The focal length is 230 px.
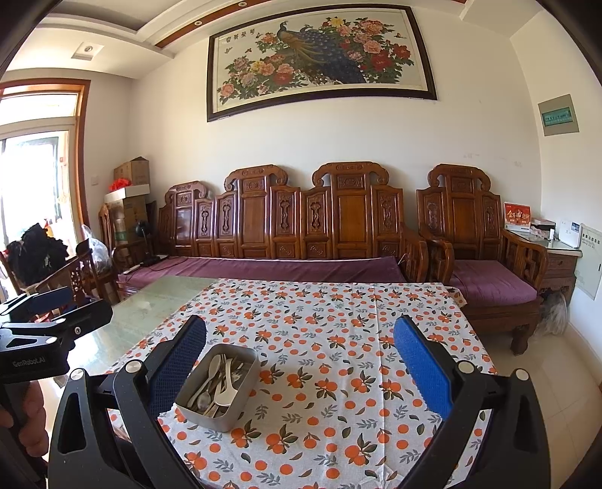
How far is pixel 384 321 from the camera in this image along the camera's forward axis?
64.1 cm

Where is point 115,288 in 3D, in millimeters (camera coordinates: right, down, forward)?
(-1600, 302, 1526)

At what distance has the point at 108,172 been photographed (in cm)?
172.7

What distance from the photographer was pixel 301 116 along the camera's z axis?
1.47 meters

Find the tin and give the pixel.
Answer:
(211,414)

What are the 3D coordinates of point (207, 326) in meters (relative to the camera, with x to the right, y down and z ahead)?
(-0.292, 0.231, 0.669)

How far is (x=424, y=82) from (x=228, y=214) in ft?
5.98

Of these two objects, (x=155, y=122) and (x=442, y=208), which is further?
(x=155, y=122)

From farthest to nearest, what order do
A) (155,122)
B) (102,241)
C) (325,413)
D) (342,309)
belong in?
(155,122) → (102,241) → (342,309) → (325,413)

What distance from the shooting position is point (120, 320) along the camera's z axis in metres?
0.68

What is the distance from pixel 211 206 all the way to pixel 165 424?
66.97 inches

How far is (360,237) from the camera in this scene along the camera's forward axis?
1493mm

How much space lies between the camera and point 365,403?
0.38 metres

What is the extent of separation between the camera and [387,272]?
1.21m

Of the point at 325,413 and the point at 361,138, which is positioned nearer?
the point at 325,413

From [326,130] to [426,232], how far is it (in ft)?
3.14

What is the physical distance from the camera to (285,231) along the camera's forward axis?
162.5cm

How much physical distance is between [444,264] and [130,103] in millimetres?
3364
